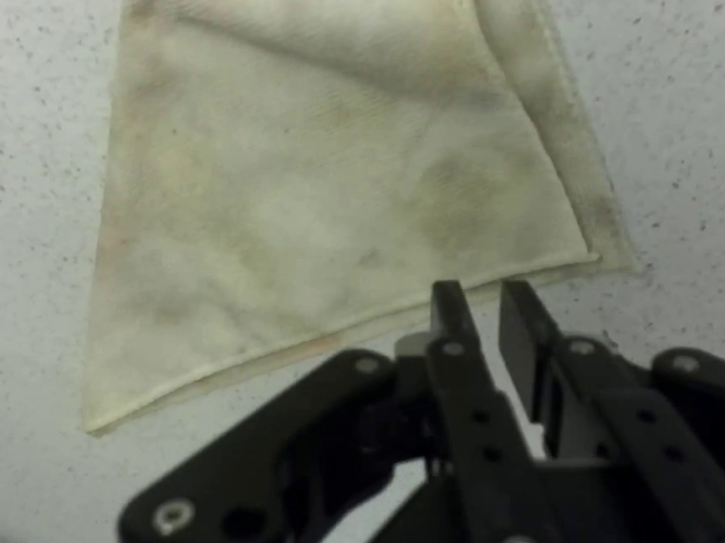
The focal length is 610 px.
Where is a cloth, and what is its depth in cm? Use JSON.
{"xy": [353, 159], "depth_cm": 23.7}
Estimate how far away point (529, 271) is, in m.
0.26
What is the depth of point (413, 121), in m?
0.23
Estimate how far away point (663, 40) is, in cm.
20.3
